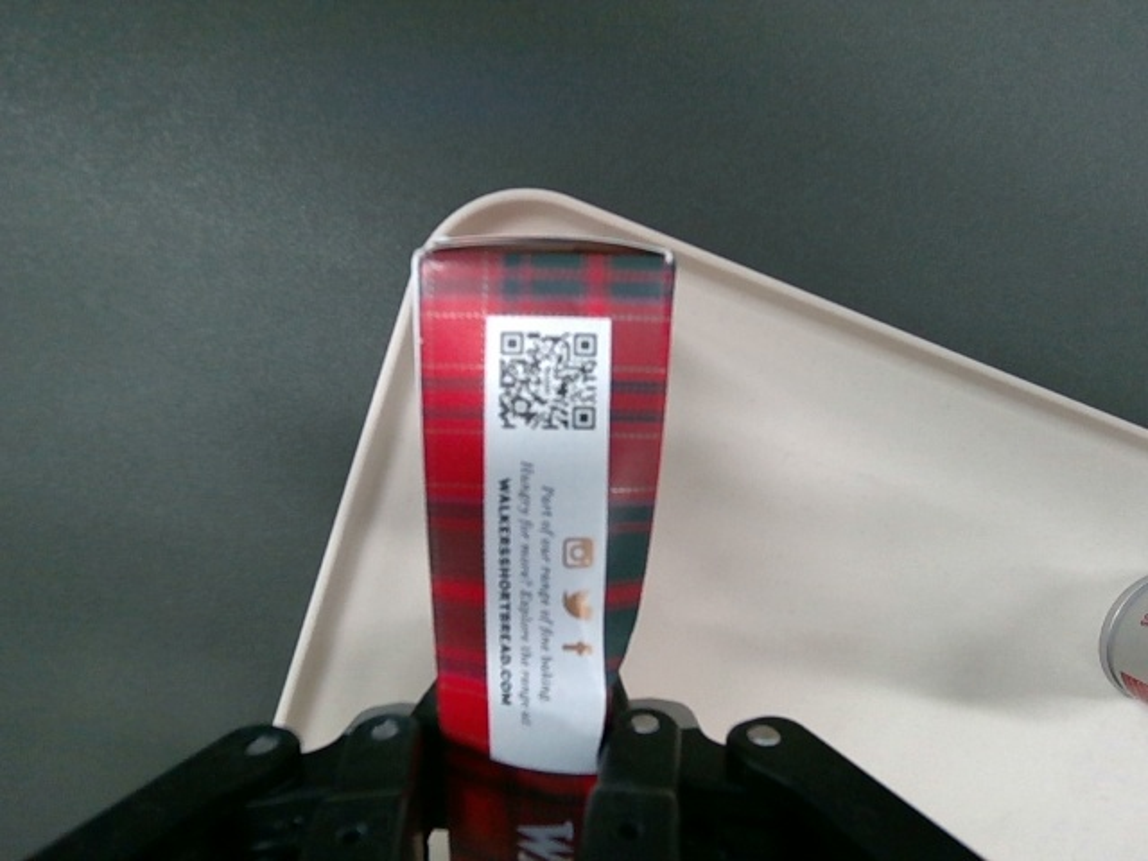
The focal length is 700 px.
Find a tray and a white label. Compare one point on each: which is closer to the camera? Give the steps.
Tray: at (899, 530), depth ≈ 24.2 cm
White label: at (547, 363), depth ≈ 10.0 cm
Depths: 10.0 < 24.2
Closer to the camera: white label
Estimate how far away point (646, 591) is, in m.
0.23
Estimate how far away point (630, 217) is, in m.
0.21
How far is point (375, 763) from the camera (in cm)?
10.6
